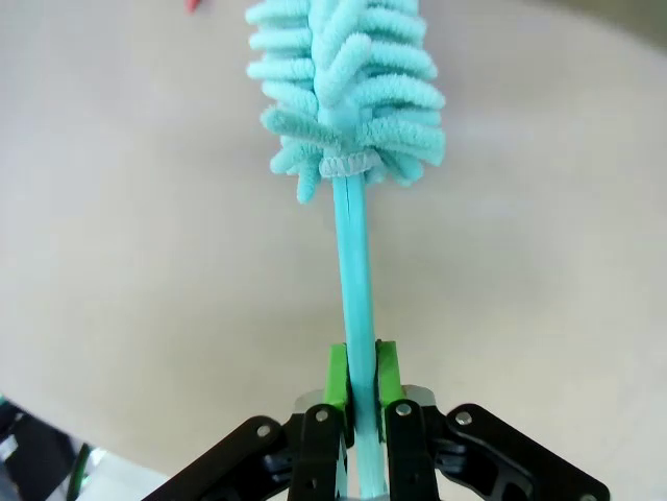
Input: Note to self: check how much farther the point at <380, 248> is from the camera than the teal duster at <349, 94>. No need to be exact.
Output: Looks like 107 millimetres.
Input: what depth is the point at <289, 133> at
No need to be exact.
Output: About 112 millimetres.
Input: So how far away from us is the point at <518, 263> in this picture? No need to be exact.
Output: About 213 millimetres from the camera.
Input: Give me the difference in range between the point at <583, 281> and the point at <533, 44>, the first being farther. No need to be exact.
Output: The point at <583, 281> is farther by 31 millimetres.
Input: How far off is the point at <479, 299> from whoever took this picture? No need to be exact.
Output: 221 millimetres or so.
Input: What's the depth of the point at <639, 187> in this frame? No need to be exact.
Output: It's roughly 190 millimetres from the lens.
